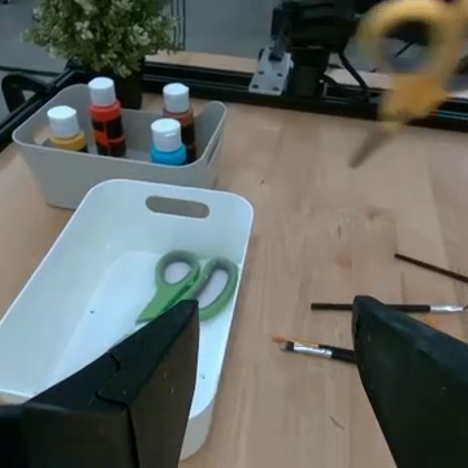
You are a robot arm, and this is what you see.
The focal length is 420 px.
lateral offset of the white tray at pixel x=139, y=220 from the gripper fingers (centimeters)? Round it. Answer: 10 cm left or so.
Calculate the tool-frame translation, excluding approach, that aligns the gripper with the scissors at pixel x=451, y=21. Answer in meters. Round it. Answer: Move the gripper 0.09 m right and 0.08 m up.
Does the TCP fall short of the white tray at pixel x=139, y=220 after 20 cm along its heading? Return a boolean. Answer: true
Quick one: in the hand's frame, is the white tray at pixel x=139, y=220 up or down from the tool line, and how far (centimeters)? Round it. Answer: Move the gripper 6 cm down.
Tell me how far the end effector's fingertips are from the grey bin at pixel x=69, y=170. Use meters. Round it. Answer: 0.35 m in a straight line.
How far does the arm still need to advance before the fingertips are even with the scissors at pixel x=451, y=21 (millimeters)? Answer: Around 118 mm to go.
